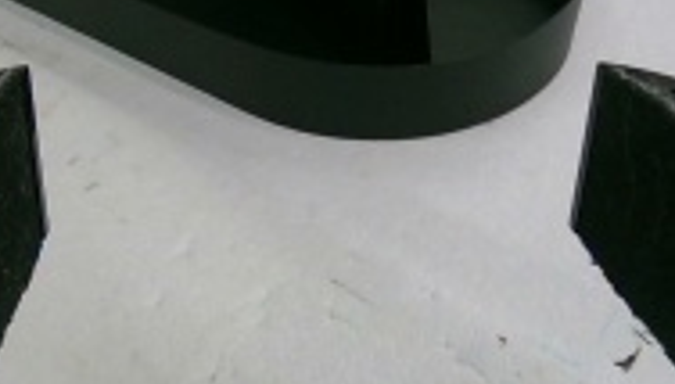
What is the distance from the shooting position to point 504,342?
0.204 m

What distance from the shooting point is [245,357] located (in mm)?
198

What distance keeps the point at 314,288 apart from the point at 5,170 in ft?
0.427

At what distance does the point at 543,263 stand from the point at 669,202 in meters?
0.125

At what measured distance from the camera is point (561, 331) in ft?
0.679

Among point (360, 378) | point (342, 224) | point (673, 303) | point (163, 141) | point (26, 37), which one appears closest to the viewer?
point (673, 303)

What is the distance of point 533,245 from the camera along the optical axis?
227 mm

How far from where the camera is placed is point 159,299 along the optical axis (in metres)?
0.210

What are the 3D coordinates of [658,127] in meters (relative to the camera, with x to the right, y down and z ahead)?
(0.039, -0.008, 0.101)

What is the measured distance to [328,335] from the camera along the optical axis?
0.204 m

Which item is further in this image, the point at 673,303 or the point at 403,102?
the point at 403,102

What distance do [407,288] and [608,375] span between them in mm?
52

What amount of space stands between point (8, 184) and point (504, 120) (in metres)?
0.199

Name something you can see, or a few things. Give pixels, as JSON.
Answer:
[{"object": "tray", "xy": [490, 34]}]

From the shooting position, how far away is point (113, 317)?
8.09 inches

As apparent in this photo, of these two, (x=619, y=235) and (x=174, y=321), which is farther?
(x=174, y=321)

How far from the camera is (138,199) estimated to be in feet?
0.775

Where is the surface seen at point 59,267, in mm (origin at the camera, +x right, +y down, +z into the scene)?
(-80, 22, 217)
